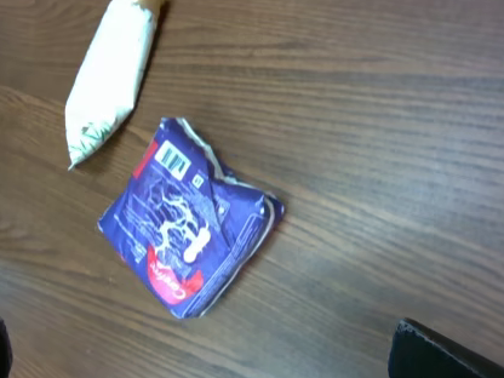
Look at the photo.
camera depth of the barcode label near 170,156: 13.0 inches
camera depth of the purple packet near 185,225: 12.5 inches
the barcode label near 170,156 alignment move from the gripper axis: left: 1.0 inches, down: 1.4 inches
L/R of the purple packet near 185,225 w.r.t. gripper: left
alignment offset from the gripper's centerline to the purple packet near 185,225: left: 0.4 inches, down: 3.3 inches
